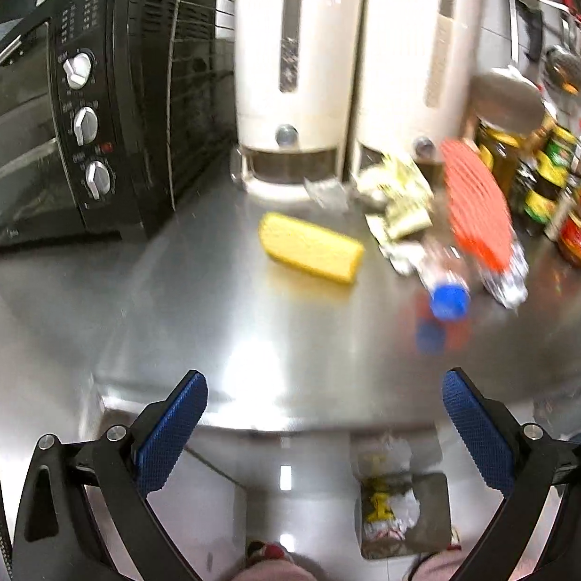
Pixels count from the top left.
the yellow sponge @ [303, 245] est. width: 4.2 cm
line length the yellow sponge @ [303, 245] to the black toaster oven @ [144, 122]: 22.6 cm
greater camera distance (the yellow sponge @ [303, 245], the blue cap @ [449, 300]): the yellow sponge
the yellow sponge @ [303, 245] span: 9.7 cm
